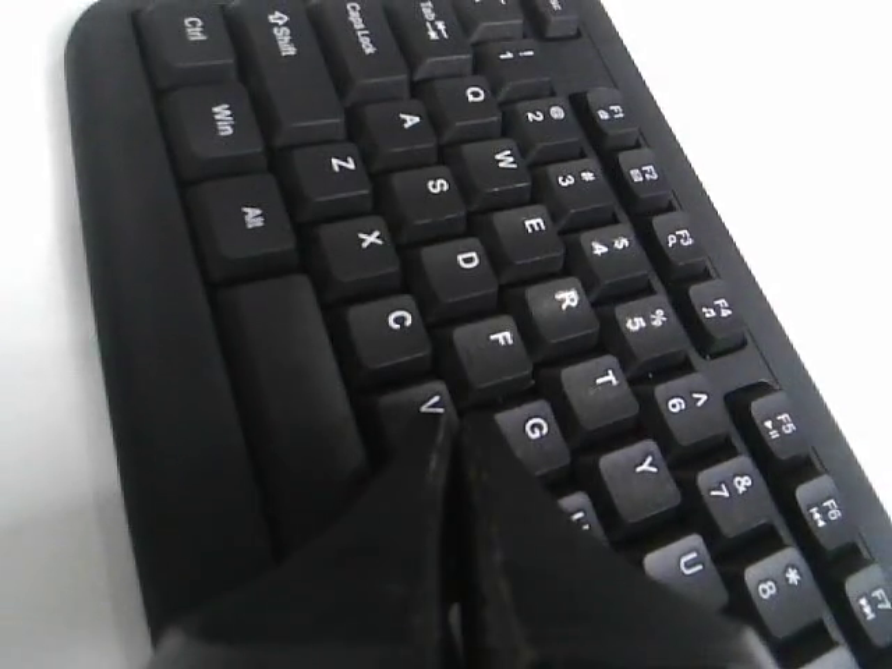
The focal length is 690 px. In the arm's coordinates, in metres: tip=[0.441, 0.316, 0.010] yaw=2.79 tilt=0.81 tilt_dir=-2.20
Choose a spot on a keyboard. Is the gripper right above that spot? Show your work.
Keyboard: pixel (370, 215)
Going straight down, the gripper lands at: (446, 502)
Offset right in the image ~ -0.016 m
Offset up in the image ~ 0.059 m
Image right, in the arm's axes = (cos(yaw), sin(yaw)) = (cos(2.79), sin(2.79)) = (-0.939, 0.344)
Image up, in the arm's axes = (-sin(yaw), cos(yaw)) = (-0.344, -0.939)
Move = offset right * image right + offset up * image up = -0.016 * (-0.939, 0.344) + 0.059 * (-0.344, -0.939) = (-0.005, -0.061) m
Target = tip + move = (0.441, 0.316) + (-0.005, -0.061) = (0.436, 0.255) m
Length of the move = sqrt((-0.005)**2 + (-0.061)**2) = 0.061 m
Lined up (within 0.02 m)? 0.061 >= 0.02, so no
